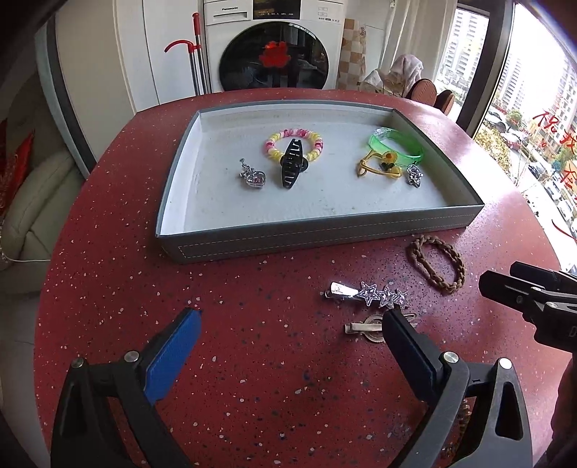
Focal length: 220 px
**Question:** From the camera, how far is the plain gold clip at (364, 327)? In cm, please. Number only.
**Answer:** 12.7

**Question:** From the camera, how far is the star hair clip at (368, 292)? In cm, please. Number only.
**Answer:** 13.7

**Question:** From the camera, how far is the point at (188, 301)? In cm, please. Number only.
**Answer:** 13.8

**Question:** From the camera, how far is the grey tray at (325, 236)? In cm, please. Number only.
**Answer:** 15.2

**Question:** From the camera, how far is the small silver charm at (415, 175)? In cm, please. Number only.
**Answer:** 21.0

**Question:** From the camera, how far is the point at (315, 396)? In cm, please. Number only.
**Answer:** 10.9

